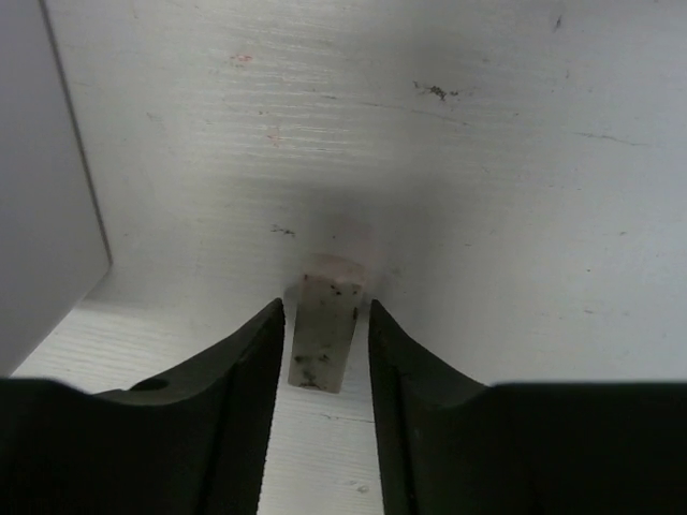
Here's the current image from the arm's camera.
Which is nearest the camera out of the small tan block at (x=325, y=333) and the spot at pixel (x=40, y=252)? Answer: The spot at pixel (x=40, y=252).
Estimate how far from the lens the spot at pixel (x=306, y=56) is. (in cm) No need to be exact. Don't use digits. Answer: Eleven centimetres.
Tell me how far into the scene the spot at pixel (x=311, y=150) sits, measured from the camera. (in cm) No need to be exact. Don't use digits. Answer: Twelve centimetres.
